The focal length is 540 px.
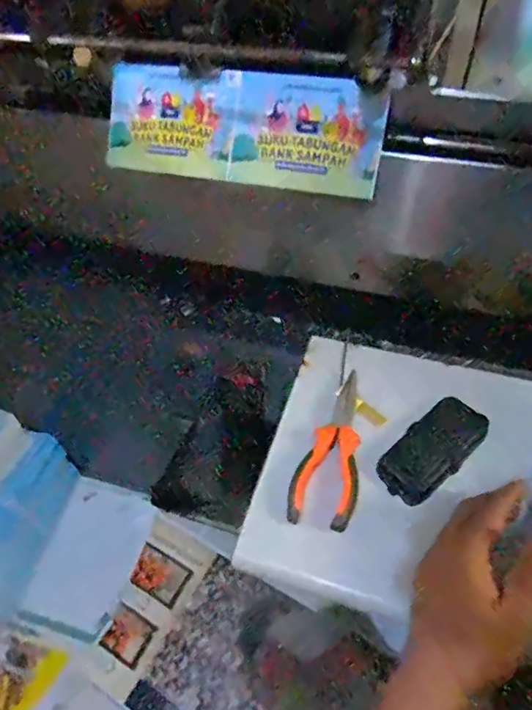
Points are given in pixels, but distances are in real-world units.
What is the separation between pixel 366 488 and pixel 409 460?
0.046 m

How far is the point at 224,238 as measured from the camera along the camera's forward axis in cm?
65.6

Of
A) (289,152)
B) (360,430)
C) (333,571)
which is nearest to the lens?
(333,571)

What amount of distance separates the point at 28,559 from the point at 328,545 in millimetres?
903

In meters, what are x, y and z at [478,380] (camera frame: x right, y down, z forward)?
(0.225, 0.027, 0.571)

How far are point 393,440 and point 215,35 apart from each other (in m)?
0.434

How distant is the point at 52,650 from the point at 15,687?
0.083 m

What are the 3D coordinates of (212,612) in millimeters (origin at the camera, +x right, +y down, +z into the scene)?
(-102, 492, 1029)

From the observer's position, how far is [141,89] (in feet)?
1.957

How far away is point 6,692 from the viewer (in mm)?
985

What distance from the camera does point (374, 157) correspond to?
1.770ft

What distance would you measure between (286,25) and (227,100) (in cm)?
9.1

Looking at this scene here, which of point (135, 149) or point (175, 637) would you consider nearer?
point (135, 149)

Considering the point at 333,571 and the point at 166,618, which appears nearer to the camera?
the point at 333,571

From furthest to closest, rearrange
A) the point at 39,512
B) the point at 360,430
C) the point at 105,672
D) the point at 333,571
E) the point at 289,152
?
the point at 39,512, the point at 105,672, the point at 289,152, the point at 360,430, the point at 333,571

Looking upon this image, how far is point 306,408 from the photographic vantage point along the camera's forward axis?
1.691 feet

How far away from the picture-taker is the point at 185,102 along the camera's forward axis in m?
0.581

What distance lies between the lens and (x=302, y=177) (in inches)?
22.28

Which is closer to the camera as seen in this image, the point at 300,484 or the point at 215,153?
the point at 300,484

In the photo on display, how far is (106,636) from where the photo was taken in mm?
1027

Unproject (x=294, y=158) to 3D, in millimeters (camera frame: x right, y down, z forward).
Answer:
(29, -204, 561)

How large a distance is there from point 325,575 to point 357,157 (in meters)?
0.396

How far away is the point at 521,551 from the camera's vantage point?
41.8 cm
